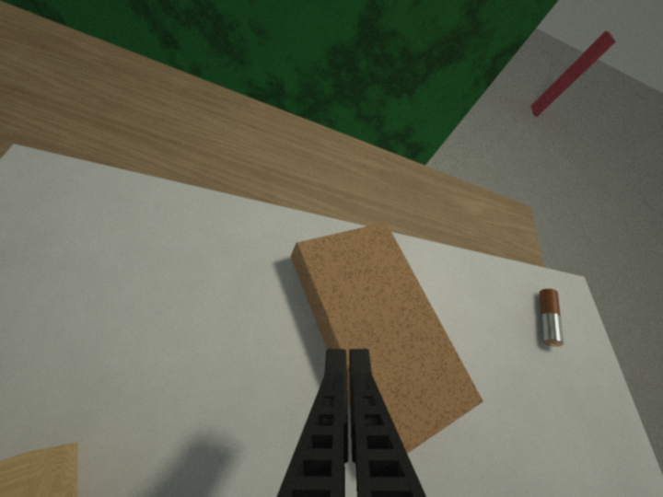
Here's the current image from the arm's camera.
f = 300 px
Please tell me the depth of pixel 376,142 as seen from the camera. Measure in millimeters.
688 millimeters.

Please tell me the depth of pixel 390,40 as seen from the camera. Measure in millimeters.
511 millimeters.

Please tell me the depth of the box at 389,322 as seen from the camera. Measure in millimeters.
197 millimeters.

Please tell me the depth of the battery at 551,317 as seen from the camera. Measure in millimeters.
257 millimeters.

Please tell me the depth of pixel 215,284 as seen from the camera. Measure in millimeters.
198 millimeters.

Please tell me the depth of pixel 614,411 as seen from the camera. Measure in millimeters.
246 millimeters.

